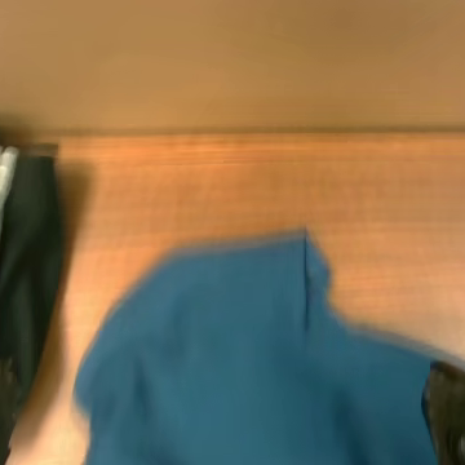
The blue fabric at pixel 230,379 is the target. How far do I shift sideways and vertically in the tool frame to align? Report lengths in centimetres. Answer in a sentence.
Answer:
It's 0.6 cm to the right and 18.0 cm down in the gripper's frame.
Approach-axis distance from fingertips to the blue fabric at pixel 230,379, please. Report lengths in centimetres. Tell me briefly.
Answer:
About 17.9 cm along the axis.
